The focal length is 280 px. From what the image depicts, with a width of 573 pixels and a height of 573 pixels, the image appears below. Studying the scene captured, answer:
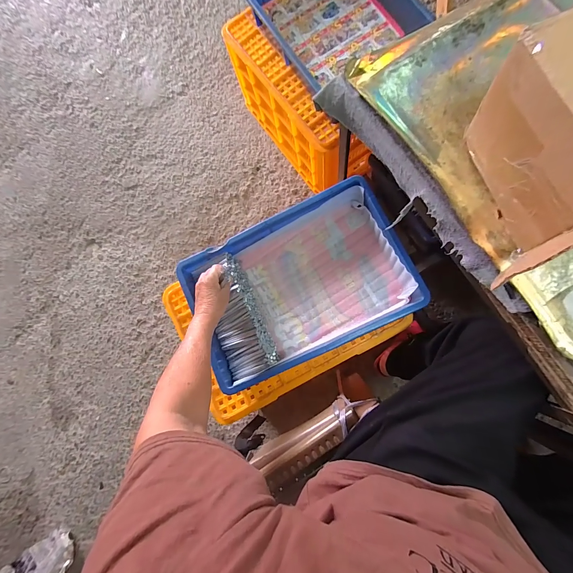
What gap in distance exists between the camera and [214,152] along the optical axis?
980mm

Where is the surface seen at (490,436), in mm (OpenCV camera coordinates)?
(246, 181, 342)

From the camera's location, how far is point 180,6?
1.04 m

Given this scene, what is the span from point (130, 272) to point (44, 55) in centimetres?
91.5

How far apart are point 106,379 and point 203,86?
1053 mm

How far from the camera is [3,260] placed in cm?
101.4

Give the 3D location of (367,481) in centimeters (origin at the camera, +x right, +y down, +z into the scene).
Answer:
(9.2, 22.2, 32.4)

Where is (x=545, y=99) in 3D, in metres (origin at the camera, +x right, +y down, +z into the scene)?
(0.202, -0.146, 0.221)

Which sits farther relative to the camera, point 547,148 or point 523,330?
point 523,330

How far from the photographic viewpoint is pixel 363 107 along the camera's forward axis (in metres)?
0.38

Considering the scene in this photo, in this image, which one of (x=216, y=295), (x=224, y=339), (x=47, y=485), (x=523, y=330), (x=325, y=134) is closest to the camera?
(x=523, y=330)

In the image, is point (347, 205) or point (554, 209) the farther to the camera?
point (347, 205)

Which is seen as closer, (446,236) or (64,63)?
(446,236)

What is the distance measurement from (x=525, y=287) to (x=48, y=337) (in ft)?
4.12

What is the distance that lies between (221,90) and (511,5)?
0.88 metres

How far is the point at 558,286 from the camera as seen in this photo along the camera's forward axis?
1.010 ft

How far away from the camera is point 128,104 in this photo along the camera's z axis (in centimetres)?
103.1

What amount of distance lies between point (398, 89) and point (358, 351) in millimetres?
452

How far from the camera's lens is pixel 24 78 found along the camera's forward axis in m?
1.07

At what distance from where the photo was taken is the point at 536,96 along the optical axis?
22.7 cm

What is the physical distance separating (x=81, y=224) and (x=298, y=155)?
78.9 cm

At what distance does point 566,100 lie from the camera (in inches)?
8.19

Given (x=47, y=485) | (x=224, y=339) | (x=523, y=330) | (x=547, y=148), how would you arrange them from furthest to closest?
(x=47, y=485) > (x=224, y=339) > (x=523, y=330) > (x=547, y=148)
